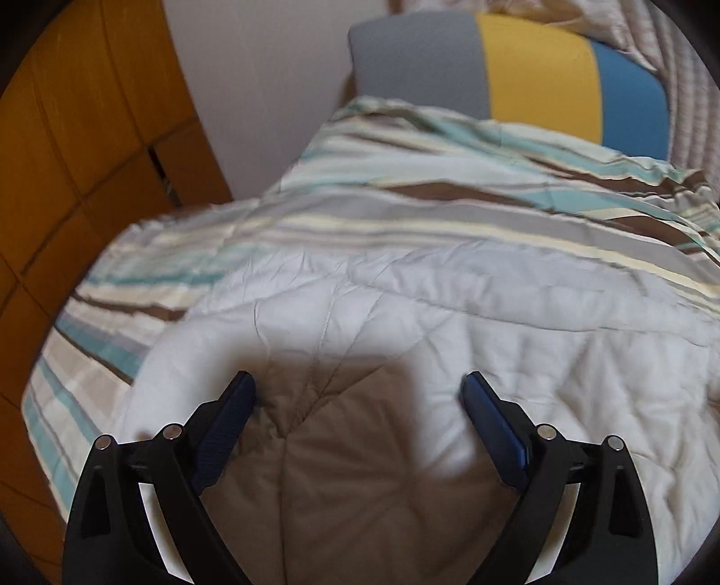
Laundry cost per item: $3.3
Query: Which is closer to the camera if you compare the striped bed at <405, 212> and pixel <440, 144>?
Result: striped bed at <405, 212>
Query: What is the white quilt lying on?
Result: The white quilt is lying on the striped bedding.
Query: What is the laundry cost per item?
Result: The laundry cost is $3.3 per item.
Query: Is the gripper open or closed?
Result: It is open.
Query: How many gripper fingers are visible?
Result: Two fingers.
